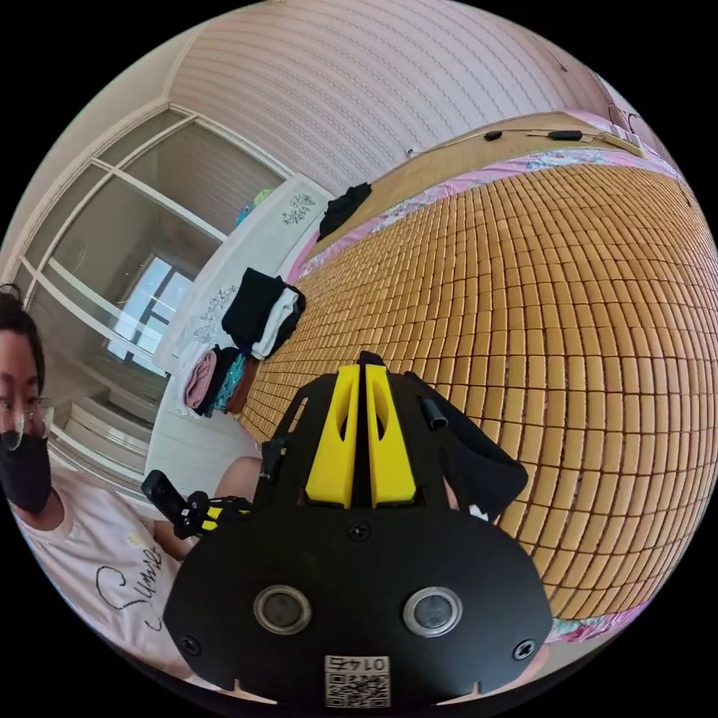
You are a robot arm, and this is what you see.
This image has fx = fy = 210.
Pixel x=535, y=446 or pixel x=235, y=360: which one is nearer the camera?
pixel x=535, y=446
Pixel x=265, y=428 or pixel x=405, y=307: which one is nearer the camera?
pixel x=405, y=307
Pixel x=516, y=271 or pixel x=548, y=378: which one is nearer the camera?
pixel x=548, y=378
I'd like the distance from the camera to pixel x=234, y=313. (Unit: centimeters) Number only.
100.2
